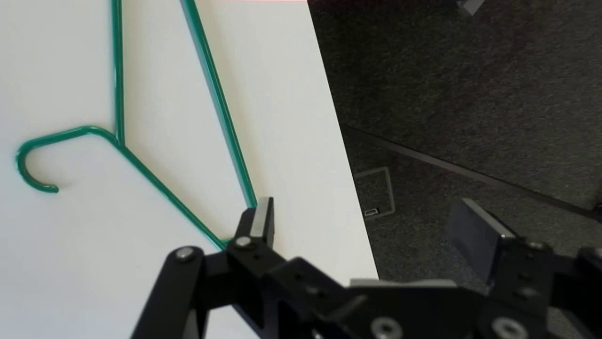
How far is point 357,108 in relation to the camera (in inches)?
44.42

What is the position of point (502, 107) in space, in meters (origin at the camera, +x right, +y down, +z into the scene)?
(0.761, -0.226, 1.185)

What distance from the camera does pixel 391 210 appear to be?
1.30 meters

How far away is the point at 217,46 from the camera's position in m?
0.32

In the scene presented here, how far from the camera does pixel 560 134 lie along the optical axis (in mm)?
1251

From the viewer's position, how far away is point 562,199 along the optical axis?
1.37 metres

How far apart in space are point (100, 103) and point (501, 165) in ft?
4.55

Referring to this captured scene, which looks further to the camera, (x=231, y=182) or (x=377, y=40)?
(x=377, y=40)

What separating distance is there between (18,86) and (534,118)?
1.48 meters

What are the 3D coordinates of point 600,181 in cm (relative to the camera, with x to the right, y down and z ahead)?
(127.7, 5.0, 135.1)

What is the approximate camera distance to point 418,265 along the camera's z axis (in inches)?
55.84

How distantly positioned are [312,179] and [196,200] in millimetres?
140

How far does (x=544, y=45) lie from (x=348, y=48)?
69.0 cm

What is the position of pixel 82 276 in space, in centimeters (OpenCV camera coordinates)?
(-26.8, 13.4, 40.4)

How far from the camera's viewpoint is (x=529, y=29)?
1088 millimetres

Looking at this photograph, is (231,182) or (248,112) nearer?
(248,112)

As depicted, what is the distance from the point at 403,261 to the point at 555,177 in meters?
0.71

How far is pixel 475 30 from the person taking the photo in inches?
42.16

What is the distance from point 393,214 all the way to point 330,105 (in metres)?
1.05

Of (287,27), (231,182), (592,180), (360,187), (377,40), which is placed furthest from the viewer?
(592,180)

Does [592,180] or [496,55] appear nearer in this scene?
[496,55]

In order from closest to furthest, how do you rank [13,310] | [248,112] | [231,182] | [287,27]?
[287,27], [248,112], [231,182], [13,310]

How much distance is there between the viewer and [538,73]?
1.15m
